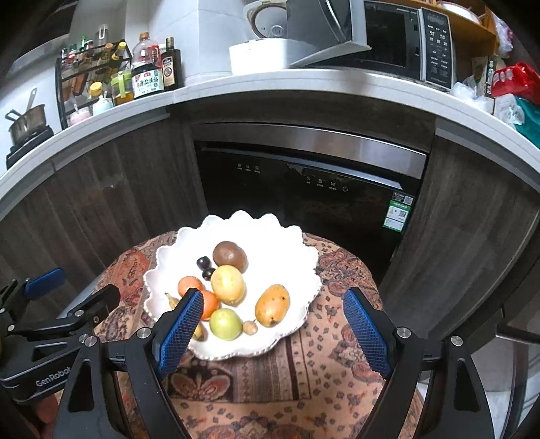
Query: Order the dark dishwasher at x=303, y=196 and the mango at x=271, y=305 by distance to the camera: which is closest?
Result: mango
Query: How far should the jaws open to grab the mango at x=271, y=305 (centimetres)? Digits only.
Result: 6.5
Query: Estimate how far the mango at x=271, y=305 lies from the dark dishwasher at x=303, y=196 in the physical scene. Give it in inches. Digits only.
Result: 11.0
